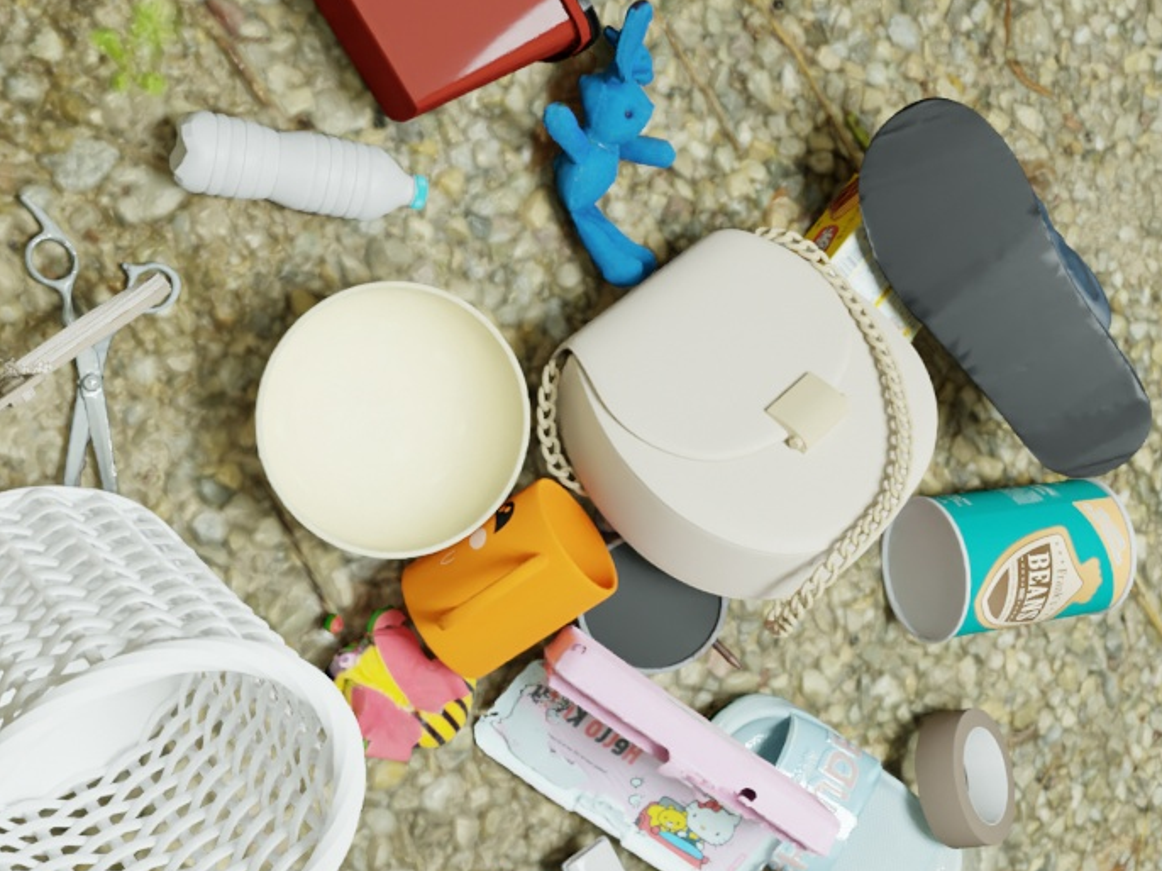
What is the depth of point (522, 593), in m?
0.836
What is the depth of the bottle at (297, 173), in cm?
86.2
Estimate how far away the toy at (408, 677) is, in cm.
90.0
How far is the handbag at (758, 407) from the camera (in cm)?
93.1
